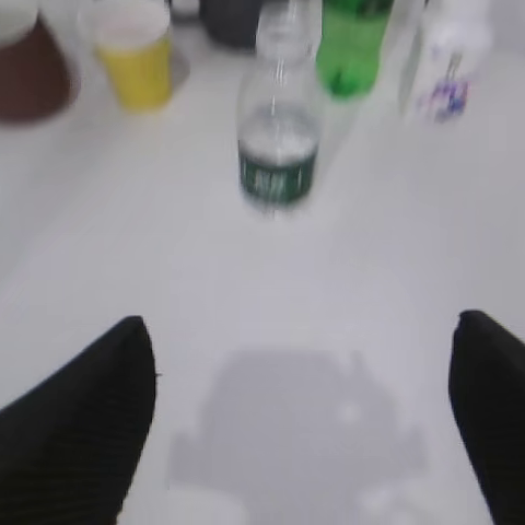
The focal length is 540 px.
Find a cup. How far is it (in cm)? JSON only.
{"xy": [128, 35], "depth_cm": 44.6}
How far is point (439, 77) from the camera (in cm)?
45.1
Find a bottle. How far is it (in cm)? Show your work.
Location: (279, 130)
Edges: (238, 103), (317, 103)
Span in pixels = 317 − 238 = 79 px
Real span ≈ 4.9 cm
Distance from the camera = focal length × real span / span in pixels = 540 × 4.9 / 79 = 33.5 cm
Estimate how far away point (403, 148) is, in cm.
47.6
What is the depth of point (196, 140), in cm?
46.6
